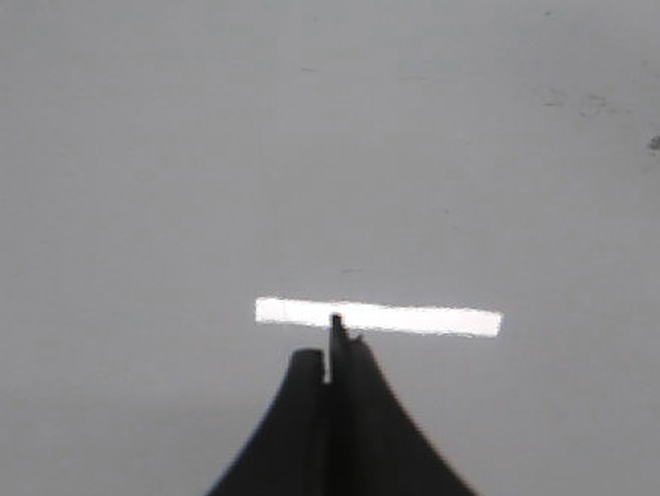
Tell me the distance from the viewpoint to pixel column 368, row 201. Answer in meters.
~0.351 m

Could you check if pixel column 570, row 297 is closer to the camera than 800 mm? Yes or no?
yes

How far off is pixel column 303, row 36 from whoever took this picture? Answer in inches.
~14.3 in

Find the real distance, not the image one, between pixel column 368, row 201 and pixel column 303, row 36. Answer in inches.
~3.5 in

